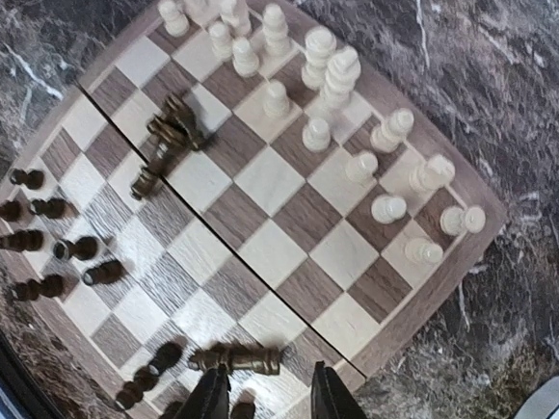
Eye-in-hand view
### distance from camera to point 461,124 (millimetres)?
214

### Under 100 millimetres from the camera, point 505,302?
no

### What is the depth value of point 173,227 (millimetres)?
191

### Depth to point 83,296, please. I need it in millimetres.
192

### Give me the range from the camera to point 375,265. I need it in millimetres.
187

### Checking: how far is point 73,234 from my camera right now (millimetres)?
194

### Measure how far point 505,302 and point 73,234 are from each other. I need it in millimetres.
319

